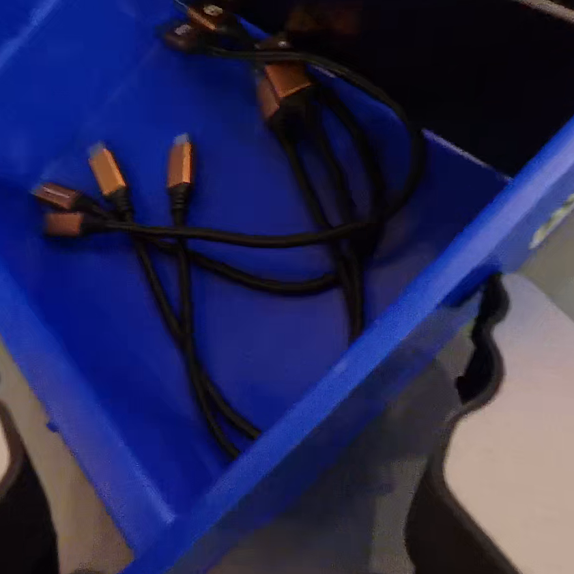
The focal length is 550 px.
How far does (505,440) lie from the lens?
81 millimetres

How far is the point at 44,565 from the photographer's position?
0.620 feet

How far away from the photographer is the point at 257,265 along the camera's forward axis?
205 millimetres

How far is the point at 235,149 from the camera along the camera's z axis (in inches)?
8.74

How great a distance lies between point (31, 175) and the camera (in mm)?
245

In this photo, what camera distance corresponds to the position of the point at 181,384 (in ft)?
0.646

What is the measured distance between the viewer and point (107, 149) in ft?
0.754

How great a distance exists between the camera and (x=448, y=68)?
6.08 inches

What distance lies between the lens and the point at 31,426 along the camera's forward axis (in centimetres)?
21.5

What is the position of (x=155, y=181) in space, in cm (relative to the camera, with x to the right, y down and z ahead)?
(-5.8, -4.4, 22.9)
